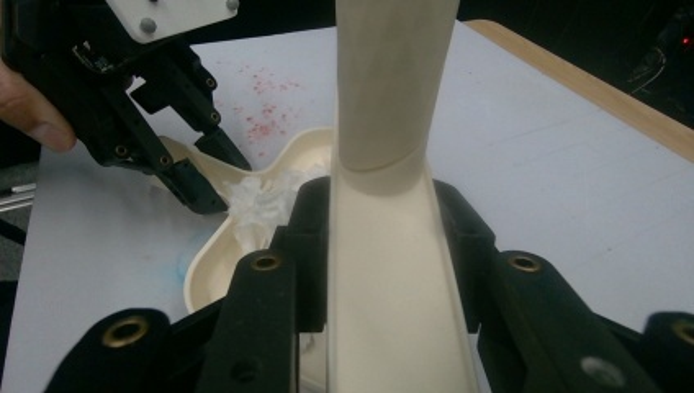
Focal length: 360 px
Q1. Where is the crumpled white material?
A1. It is in the cream container with the curved rim.

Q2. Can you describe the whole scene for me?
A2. Dark robotic gripper fingers hold a long cream-coloured object upright in front of the camera, above a pale tabletop. Behind it is a cream container with curved edges and crumpled white material inside, with a second black gripper reaching in from the left. There are reddish marks on the table, and part of a person's hand shows at the left edge.

Q3. What depth does the camera see the spot at 573,38 at (centimeters)? Just the number.
A3. 128.8

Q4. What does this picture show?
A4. It shows a close-up of a black gripper holding a cream-coloured object over a pale table, while another black gripper reaches toward a curvy cream container.

Q5. Do you think the spot at 632,17 or the spot at 434,22 is closer to the camera?
A5. spot at 434,22

Q6. How much distance separates the camera from the spot at 192,153 (centimeters)? Just the number.
A6. 22.6

Q7. In this picture, how far from the camera is the point seen at 393,123 (centimeters)? Just the number.
A7. 8.5

